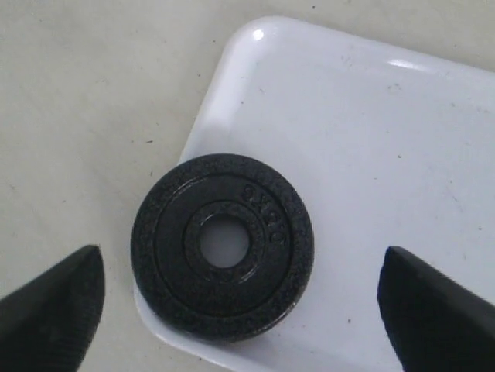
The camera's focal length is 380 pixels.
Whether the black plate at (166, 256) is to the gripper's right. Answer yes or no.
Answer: No.
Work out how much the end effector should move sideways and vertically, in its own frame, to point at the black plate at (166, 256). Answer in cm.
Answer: Left 3.8 cm; down 3.3 cm.
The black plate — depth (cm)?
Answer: Around 18.7 cm.
